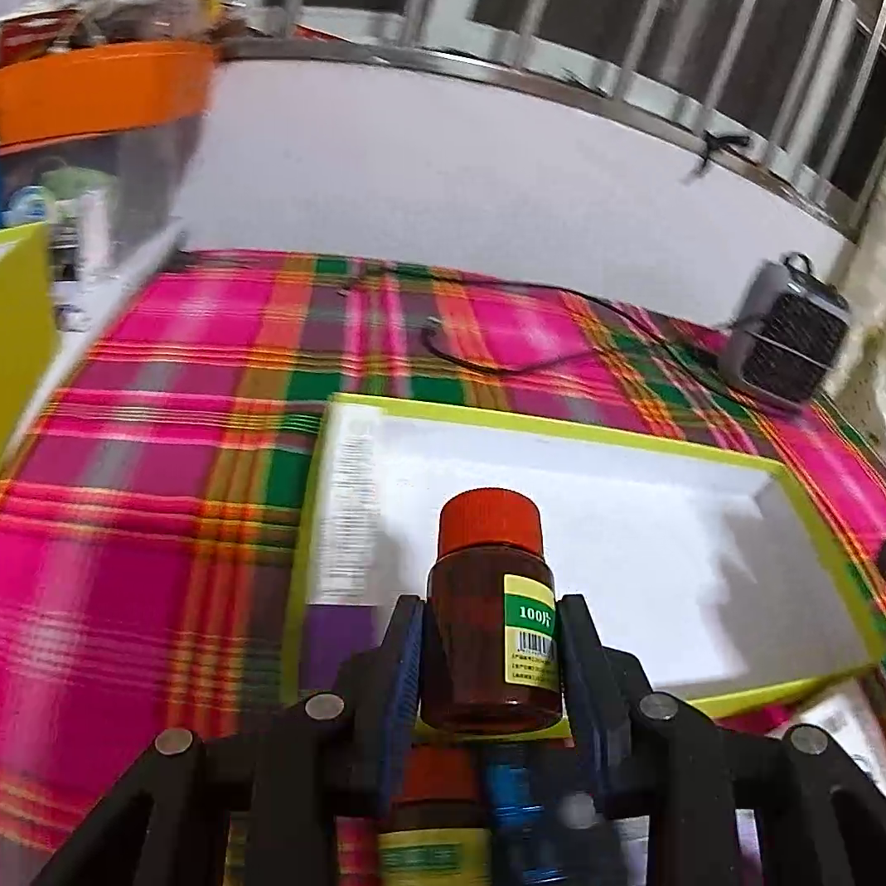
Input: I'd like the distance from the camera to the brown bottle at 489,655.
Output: 97 mm or so.
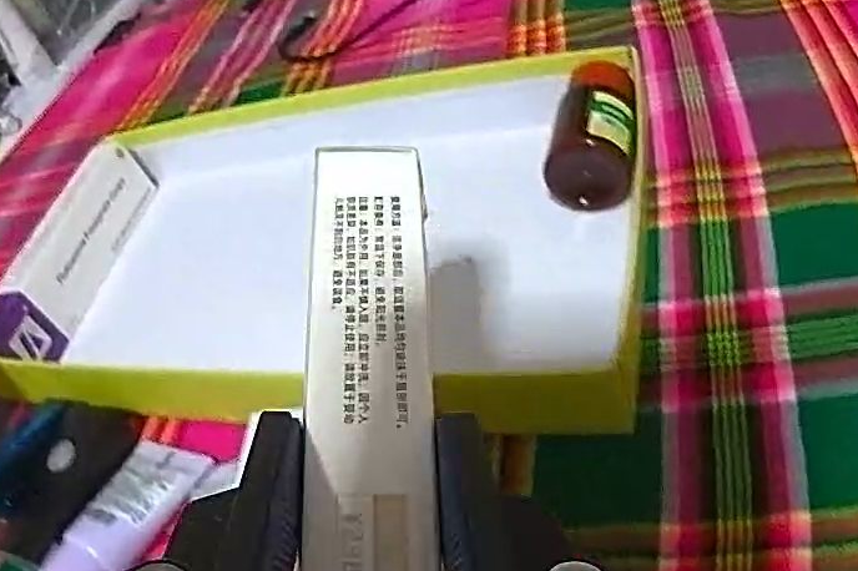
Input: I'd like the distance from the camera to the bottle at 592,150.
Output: 251 mm or so.
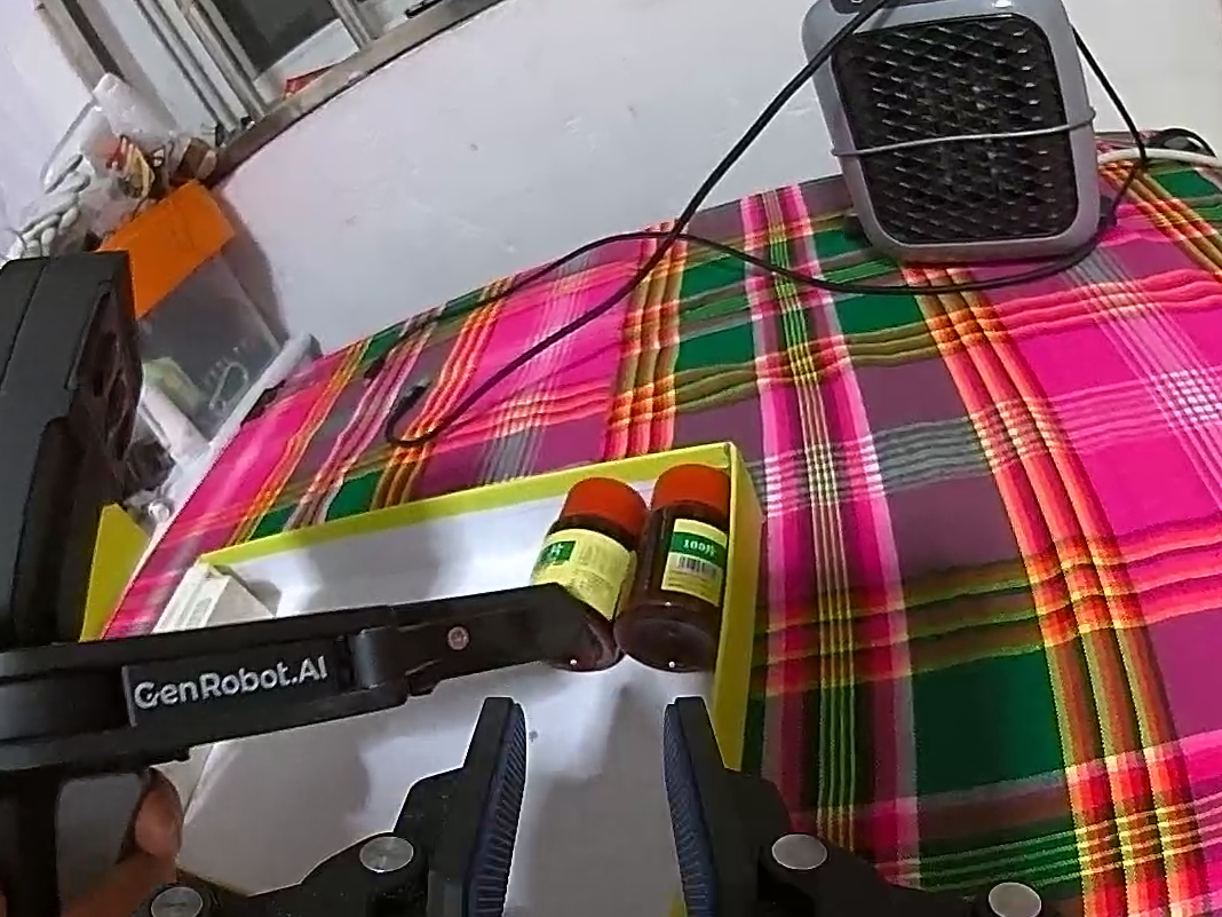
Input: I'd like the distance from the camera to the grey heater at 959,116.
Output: 220 mm or so.
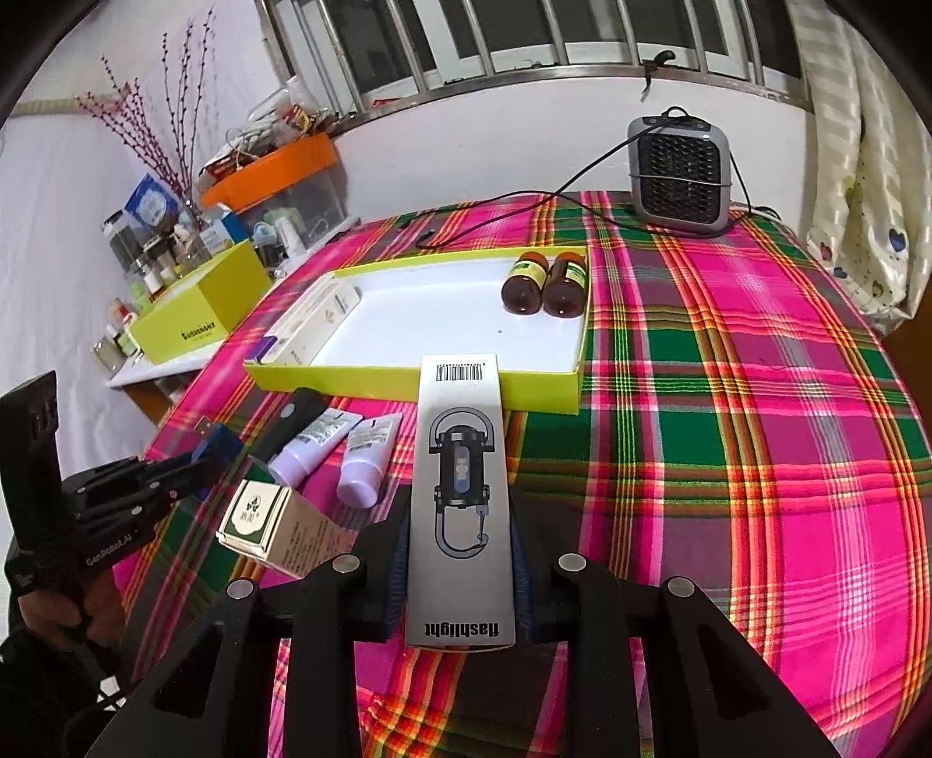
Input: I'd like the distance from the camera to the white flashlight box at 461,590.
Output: 89 mm or so.
